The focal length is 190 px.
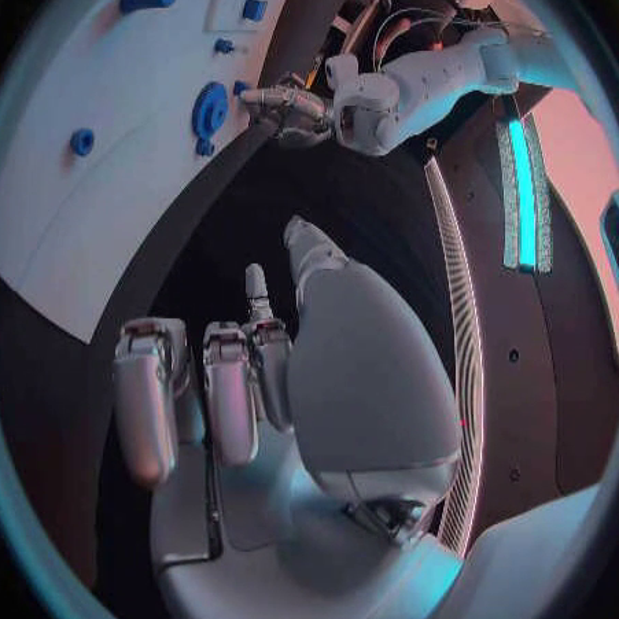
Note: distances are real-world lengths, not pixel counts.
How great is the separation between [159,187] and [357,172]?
4.238ft

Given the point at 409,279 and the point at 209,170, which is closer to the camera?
the point at 209,170

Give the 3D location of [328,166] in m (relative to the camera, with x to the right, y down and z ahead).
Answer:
(0.122, -0.710, 1.017)

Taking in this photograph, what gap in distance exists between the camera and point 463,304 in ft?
3.677

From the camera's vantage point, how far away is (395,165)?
1.505 meters

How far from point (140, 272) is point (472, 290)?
1704mm

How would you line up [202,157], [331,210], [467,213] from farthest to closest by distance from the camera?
[467,213]
[331,210]
[202,157]

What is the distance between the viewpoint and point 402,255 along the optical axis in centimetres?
108.2

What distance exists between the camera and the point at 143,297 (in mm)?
211

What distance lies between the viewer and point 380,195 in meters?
1.176

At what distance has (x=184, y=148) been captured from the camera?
16.0 cm

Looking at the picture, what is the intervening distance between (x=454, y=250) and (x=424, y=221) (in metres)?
0.340

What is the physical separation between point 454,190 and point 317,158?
1.544 metres

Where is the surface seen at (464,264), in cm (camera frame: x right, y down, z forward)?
(126.5, -28.8, 118.1)

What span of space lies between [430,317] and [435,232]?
0.843 meters

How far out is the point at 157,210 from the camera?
0.169m

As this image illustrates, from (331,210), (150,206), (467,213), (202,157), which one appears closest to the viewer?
(150,206)

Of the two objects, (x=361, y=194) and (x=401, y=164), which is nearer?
(x=361, y=194)

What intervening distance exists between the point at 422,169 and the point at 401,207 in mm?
1291

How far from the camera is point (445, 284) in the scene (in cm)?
125.9

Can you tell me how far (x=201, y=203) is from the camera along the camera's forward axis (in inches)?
11.36

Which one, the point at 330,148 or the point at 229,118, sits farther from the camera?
the point at 330,148

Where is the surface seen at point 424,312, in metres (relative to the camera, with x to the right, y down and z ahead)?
(0.723, 0.016, 1.033)
